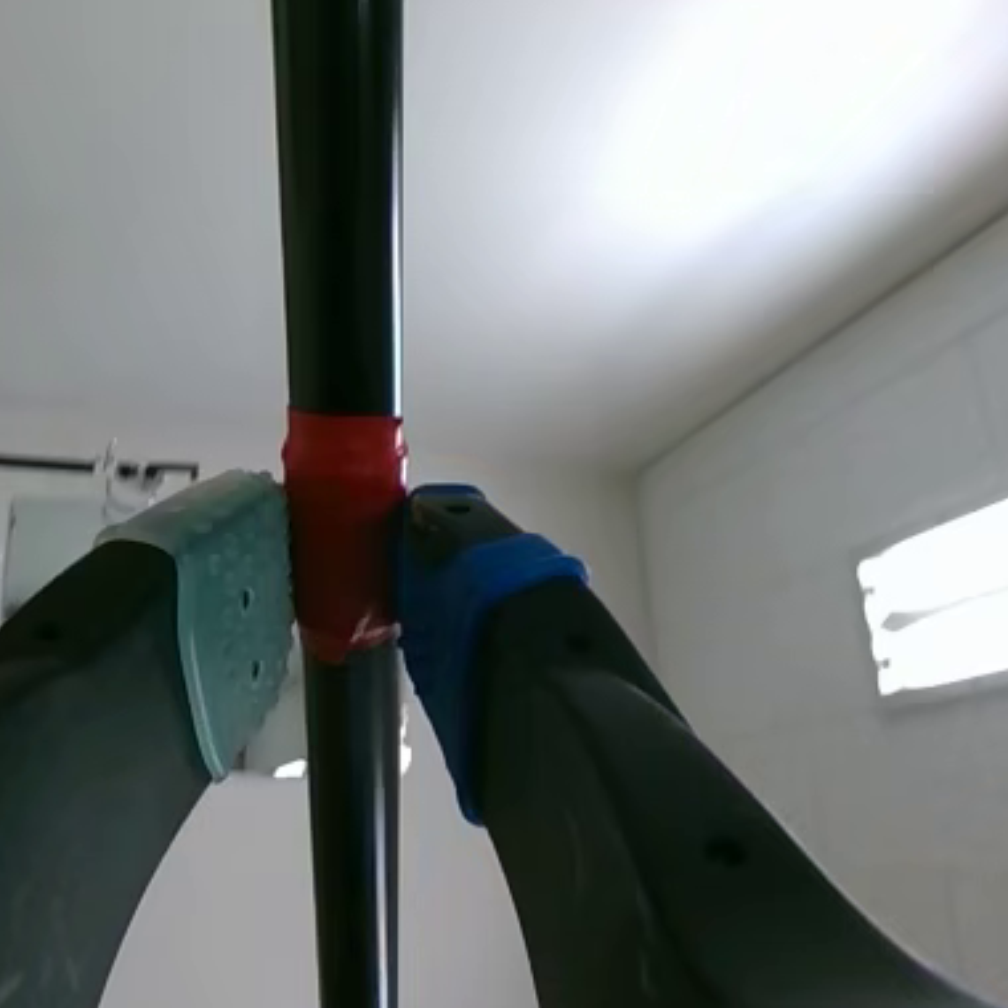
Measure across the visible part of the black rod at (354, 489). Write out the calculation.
Real size ≈ 1.4 cm
Endpoints: (287, 492), (404, 488)
Apparent size = √((404 − 287)² + (492 − 488)²) = 117 px
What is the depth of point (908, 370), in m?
2.008
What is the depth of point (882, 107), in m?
1.544
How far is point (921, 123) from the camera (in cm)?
158.2
